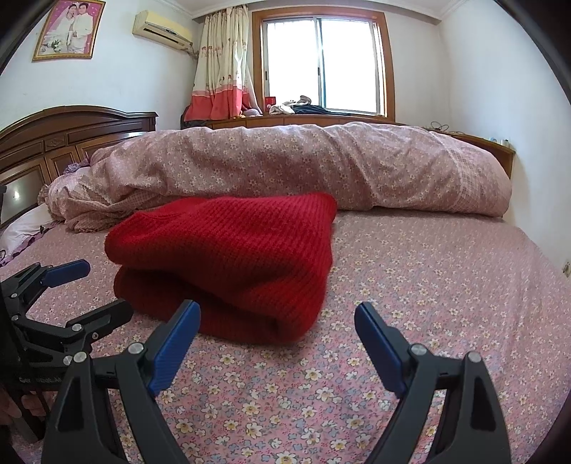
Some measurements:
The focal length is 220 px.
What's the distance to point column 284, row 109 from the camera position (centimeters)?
186.8
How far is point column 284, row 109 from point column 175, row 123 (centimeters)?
117.1
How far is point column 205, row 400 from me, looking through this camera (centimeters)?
12.1
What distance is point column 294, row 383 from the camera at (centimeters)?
13.4
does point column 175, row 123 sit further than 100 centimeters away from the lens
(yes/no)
Yes.
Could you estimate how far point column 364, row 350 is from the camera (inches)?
6.0
